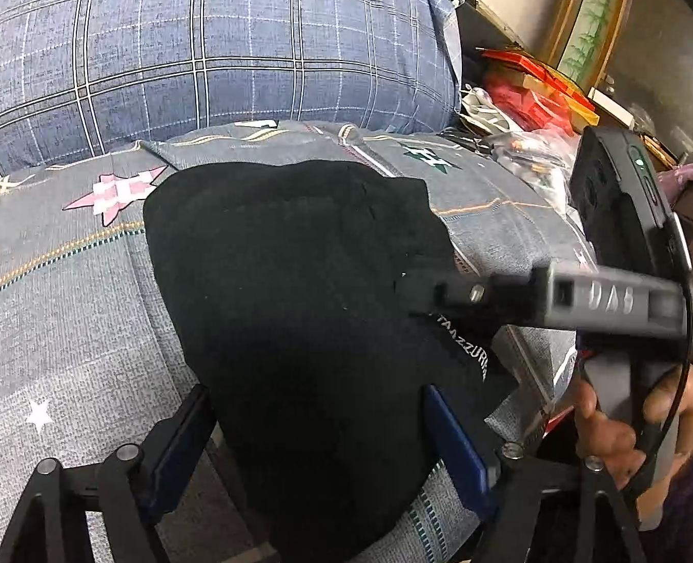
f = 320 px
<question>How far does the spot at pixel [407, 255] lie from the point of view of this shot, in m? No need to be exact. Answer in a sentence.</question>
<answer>From where the picture was taken, the spot at pixel [407, 255] is about 0.16 m away.</answer>
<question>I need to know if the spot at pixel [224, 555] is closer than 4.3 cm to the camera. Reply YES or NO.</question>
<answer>NO</answer>
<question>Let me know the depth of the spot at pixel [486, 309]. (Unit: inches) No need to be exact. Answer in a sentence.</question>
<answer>In camera coordinates, the spot at pixel [486, 309] has a depth of 5 in.</answer>
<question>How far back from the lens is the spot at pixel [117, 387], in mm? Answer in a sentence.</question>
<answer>The spot at pixel [117, 387] has a depth from the camera of 108 mm.</answer>
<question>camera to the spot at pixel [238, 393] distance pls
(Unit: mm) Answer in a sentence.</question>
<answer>The camera is separated from the spot at pixel [238, 393] by 95 mm.</answer>
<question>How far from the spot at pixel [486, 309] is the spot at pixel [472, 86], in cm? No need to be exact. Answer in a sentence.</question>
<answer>The segment joining the spot at pixel [472, 86] and the spot at pixel [486, 309] has a length of 86 cm.</answer>
